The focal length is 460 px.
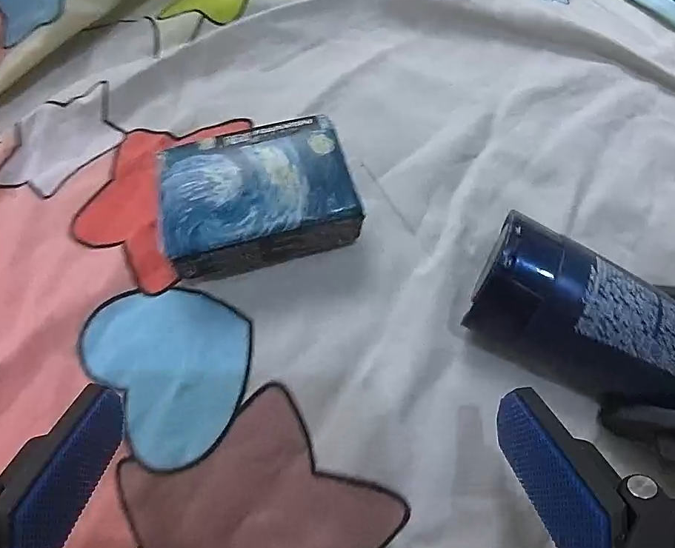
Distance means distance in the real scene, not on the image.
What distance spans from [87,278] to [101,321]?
0.019 m

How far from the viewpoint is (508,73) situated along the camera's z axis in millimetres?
194

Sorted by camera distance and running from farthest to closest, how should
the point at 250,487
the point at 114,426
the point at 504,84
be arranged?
the point at 504,84 → the point at 250,487 → the point at 114,426

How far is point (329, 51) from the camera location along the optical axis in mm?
195

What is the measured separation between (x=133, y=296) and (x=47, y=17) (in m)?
0.174

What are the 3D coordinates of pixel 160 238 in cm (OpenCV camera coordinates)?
(-5.5, -1.1, 13.4)

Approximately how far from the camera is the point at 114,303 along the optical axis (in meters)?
0.145

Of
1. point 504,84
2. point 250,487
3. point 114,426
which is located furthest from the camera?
point 504,84

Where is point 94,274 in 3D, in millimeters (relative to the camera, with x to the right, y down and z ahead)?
(-88, 1, 150)

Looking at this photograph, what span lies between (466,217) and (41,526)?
15.7 centimetres

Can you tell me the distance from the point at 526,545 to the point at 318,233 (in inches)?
4.71

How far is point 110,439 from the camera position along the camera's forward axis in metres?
0.098

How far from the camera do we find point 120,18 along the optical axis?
208mm

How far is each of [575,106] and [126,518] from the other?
0.248 metres

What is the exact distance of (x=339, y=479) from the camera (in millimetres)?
125

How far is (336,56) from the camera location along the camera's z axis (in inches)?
7.64

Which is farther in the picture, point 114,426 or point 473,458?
point 473,458

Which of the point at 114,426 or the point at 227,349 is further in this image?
the point at 227,349

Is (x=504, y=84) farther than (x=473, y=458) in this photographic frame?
Yes

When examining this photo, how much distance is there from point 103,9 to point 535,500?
28.5 cm

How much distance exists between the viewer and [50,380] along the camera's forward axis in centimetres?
13.2

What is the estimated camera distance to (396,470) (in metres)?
0.126

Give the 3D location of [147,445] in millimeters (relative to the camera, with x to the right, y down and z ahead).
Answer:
(-58, 54, 126)
